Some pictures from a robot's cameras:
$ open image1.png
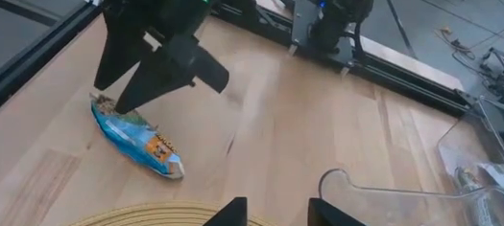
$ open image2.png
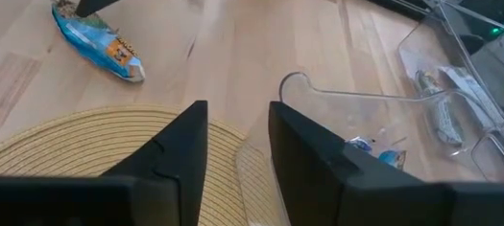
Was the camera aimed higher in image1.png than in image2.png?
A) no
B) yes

B) yes

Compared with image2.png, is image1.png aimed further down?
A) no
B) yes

A) no

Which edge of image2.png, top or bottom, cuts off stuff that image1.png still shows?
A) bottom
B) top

B) top

